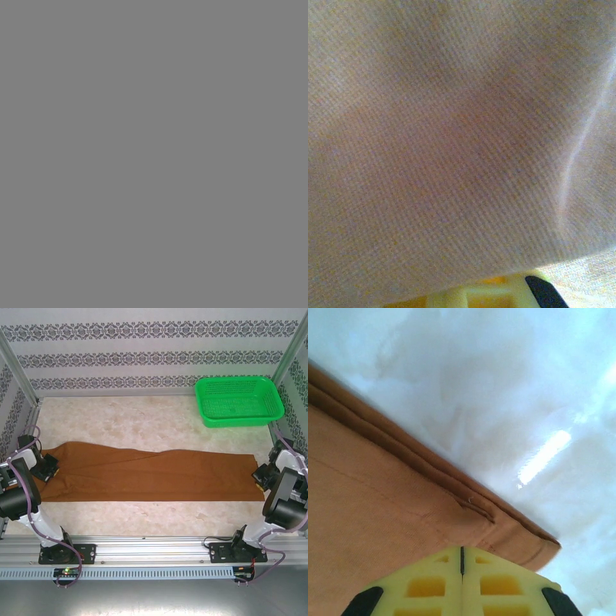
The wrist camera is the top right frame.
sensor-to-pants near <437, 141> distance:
7.2 cm
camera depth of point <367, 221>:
6.5 cm
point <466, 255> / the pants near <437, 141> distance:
3.1 cm
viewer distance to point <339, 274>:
6.0 cm
